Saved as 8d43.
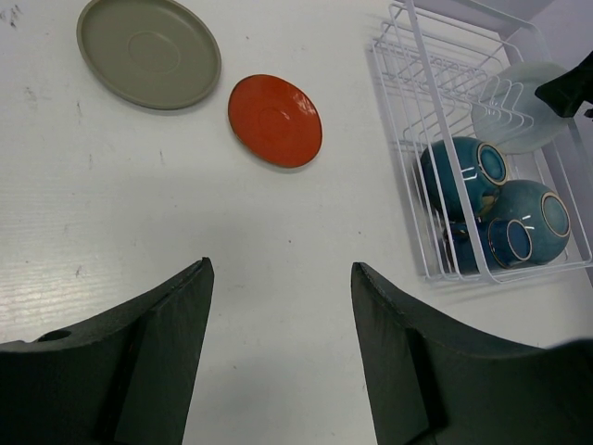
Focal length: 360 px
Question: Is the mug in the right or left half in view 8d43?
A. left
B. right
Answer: B. right

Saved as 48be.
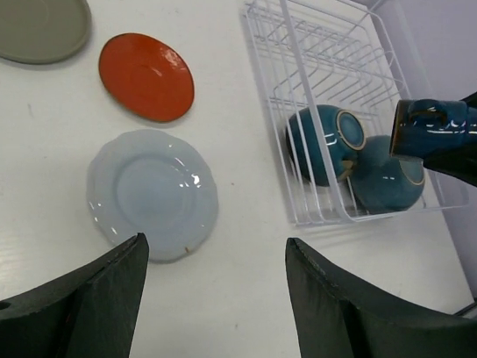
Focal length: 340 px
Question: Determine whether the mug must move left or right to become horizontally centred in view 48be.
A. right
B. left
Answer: B. left

